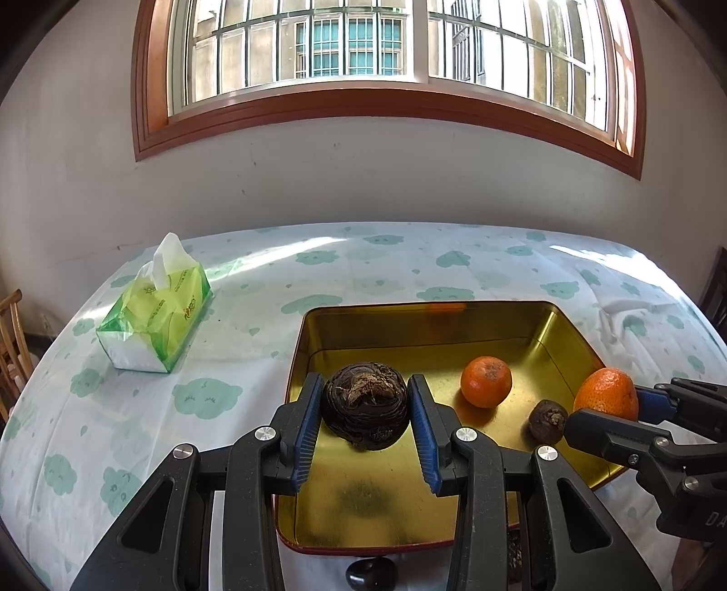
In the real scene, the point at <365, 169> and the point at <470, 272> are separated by 14.1 inches, point to point.
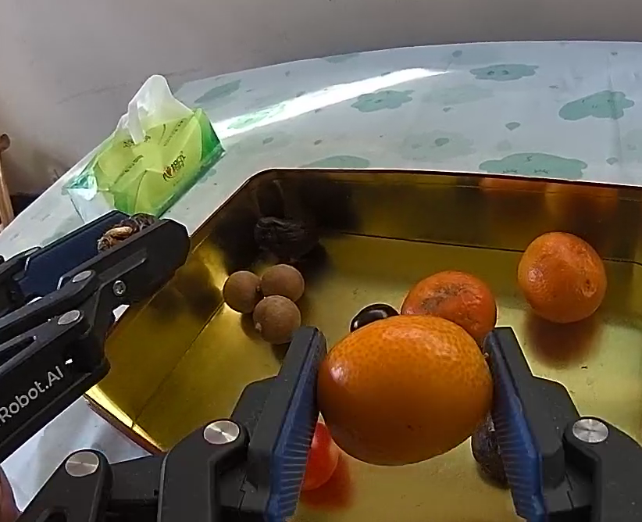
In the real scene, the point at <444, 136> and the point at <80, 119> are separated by 56.2 inches, point to point.
